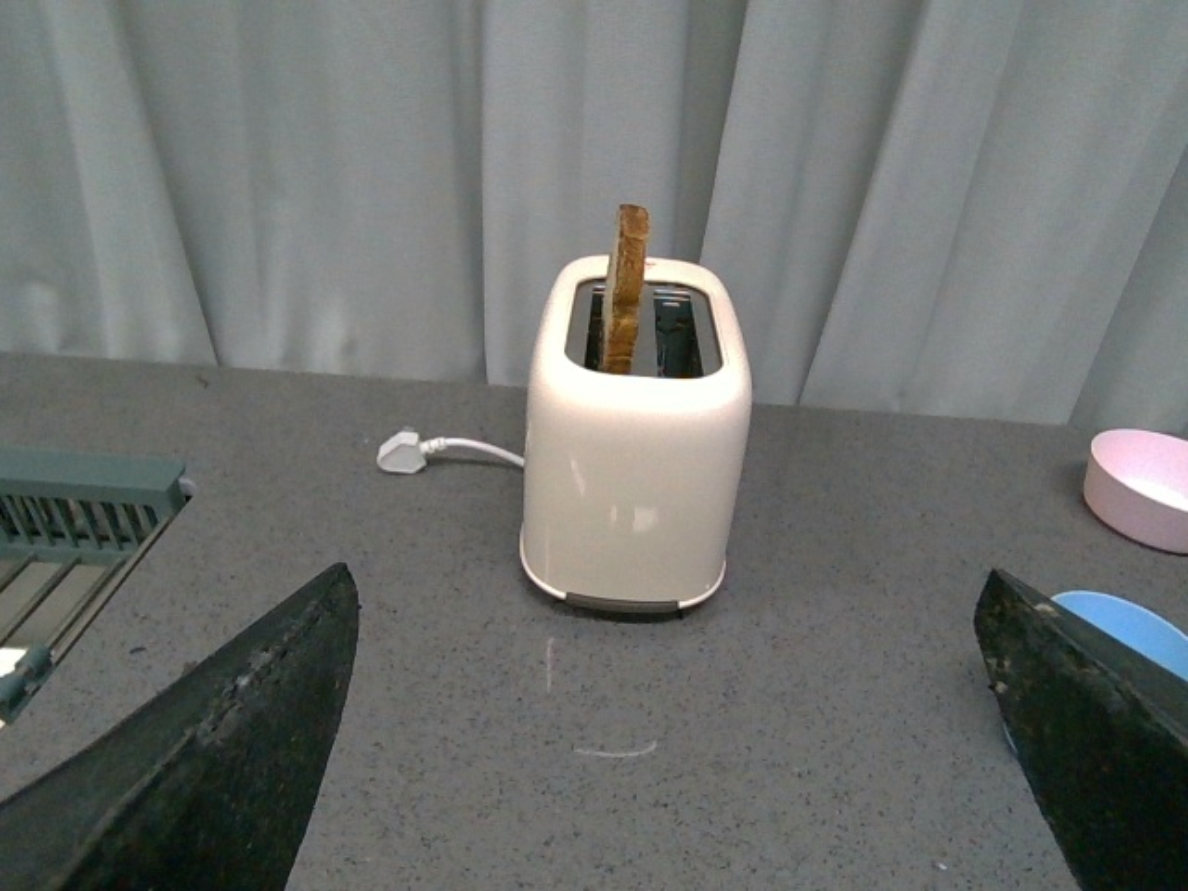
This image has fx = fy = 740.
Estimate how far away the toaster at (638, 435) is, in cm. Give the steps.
Physical size ≈ 12.3 cm
Edge pixels: (527, 428), (744, 442)
Size in pixels = √((744 - 527)² + (442 - 428)²) = 217 px
Depth = focal length · physical size / size in pixels = 740 · 12.3 / 217 = 41.9 cm
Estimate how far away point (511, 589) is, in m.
0.50
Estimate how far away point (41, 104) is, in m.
0.62
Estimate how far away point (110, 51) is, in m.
0.58
